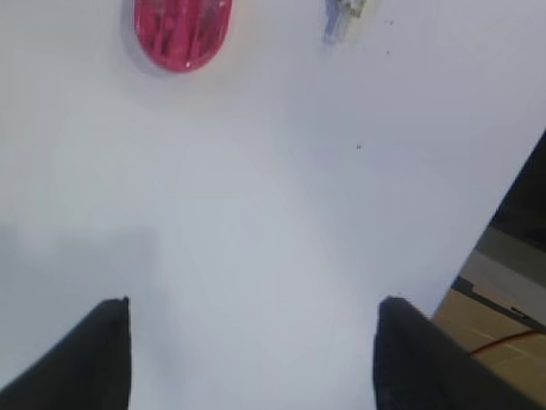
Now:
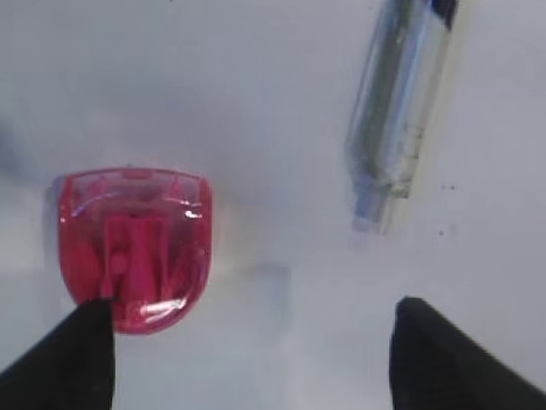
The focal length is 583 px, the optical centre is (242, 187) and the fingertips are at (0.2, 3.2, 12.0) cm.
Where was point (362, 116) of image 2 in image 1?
out of view
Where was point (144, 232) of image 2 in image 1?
[189, 6]
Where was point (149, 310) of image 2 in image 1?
[182, 58]
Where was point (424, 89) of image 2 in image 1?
out of view
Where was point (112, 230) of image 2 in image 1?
[169, 0]
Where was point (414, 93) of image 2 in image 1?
out of view
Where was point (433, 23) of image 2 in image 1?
out of view
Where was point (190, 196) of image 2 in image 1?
out of view
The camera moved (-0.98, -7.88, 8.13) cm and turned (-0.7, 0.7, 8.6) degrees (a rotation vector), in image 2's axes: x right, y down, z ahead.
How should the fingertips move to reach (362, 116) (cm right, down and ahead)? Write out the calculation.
Same point in image 1: out of view, so can't triangulate
Depth ≈ 15.1 cm
Right of the camera = (x - centre x) · depth / focal length = (362 - 242) · 15.1 / 583 = 3.1 cm
Down from the camera = (y - centre y) · depth / focal length = (116 - 187) · 15.1 / 583 = -1.8 cm
Offset = (right, down, depth) - fingertips = (3.1, -1.8, 15.1) - (0.2, 3.2, 12.0) = (2.9, -5.0, 3.1) cm
Is that point where the fingertips would close? no
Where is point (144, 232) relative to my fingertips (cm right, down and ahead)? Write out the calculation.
Same point in image 1: (189, 6)
Lens distortion: small
Without the rotation = (189, 6) rotated by (0.7, -0.7, -8.6) degrees = (154, 8)
Disparity in y = 8 - 232 = -224 px
Pixels from centre = 8 - 187 = -179 px
Depth = (focal length · move down - pixels from centre · move ahead) / disparity = (583 · (-7.88) - (-179) · 8.13) / (-224) = (-4594.04 - (-1455.27)) / (-224) = -3138.77 / (-224) = 14.0 cm
Right of the camera = (x - centre x) · depth / focal length = (144 - 242) · 14.0 / 583 = -2.4 cm
Down from the camera = (y - centre y) · depth / focal length = (232 - 187) · 14.0 / 583 = 1.1 cm
Offset = (right, down, depth) - fingertips = (-2.4, 1.1, 14.0) - (0.2, 3.2, 12.0) = (-2.6, -2.1, 2.0) cm
Is that point where the fingertips would close? no
